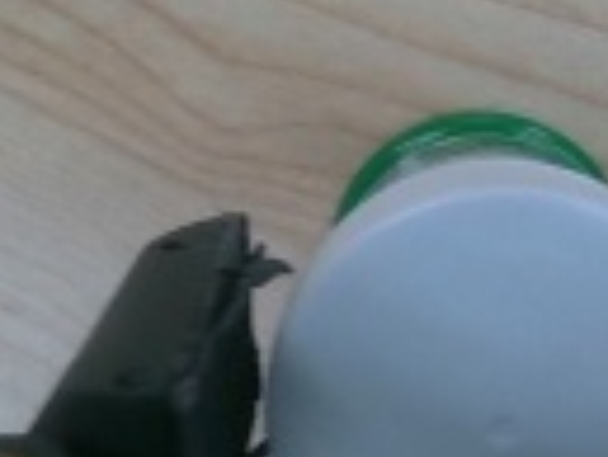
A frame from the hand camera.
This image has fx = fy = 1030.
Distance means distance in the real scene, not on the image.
(1) Please determine how far apart the spot at pixel (172, 200) and the spot at pixel (332, 58) are. Roughly is fine. Tell me briefly.
Solution: It comes to 29 millimetres.
(2) What's the distance to the spot at pixel (426, 313) from the camera position? Roughly is fine. Tell me briefly.
Solution: Maybe 82 millimetres.
(3) What depth does the camera see the spot at pixel (134, 318) at? Roughly is fine. Tell me briefly.
Solution: 84 millimetres from the camera.
(4) I'd like the distance from the camera to the spot at pixel (572, 285). Roughly is fine. Tell me briefly.
Solution: The camera is 81 millimetres from the spot at pixel (572, 285).
(5) Given 60 millimetres, is the spot at pixel (106, 7) nearer the camera than that? Yes or no?
Solution: no
(6) Work out how far the spot at pixel (332, 58) is from the camera's viewpoint. Roughly is fine. Tell me briefly.
Solution: Looks like 132 millimetres.
(7) The spot at pixel (172, 200) is how far from the camera? Roughly is fine. Tell me briefly.
Solution: Roughly 139 millimetres.
(8) From the spot at pixel (426, 308), how far is the spot at pixel (134, 318)? Roughly is fine. Tell me briefly.
Solution: It comes to 24 millimetres.
